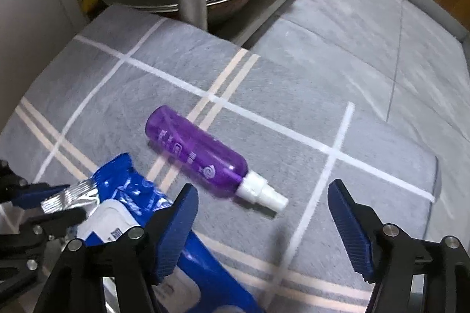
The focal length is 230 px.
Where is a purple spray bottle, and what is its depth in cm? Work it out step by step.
Position in the image: (204, 155)
Endpoints: (204, 180), (227, 146)
Span in pixels = sqrt((227 - 204)^2 + (180 - 146)^2) = 41 px
Real span ≈ 3.0 cm
Depth = focal length * real span / span in pixels = 230 * 3.0 / 41 = 16.8 cm
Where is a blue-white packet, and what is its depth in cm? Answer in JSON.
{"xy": [206, 306], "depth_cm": 12.1}
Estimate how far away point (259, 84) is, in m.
0.229
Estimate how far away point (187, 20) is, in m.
0.255
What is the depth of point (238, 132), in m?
0.205
